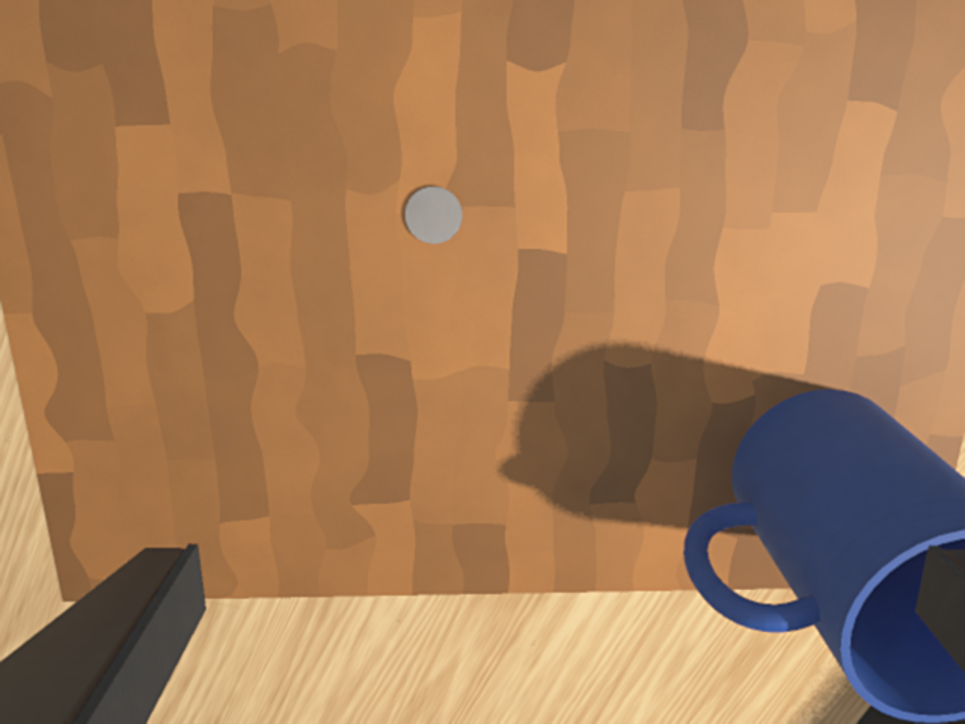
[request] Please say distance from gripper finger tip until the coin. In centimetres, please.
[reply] I'd put it at 24.0 cm.
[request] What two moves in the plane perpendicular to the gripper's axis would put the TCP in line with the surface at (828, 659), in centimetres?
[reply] The move is 16.3 cm right and 21.6 cm down.
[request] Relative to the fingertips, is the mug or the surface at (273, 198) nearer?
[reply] The nearer one: the mug.
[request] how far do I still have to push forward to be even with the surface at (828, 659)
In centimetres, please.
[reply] 25.5 cm or so.
